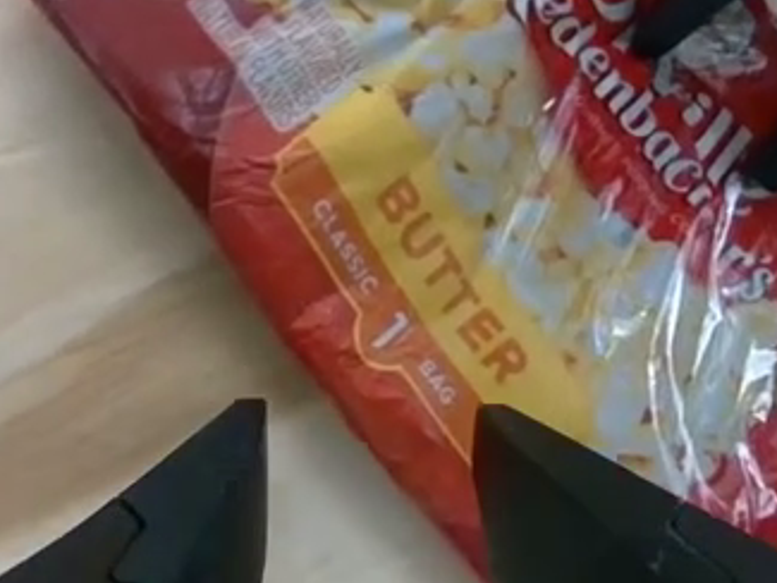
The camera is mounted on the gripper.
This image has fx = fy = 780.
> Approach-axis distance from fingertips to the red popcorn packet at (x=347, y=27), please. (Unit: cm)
2.1 centimeters.
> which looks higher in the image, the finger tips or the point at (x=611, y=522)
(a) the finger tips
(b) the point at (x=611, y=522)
(a) the finger tips
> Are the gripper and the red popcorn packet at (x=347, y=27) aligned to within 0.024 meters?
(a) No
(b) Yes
(a) No
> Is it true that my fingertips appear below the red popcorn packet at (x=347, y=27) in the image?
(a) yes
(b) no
(a) yes
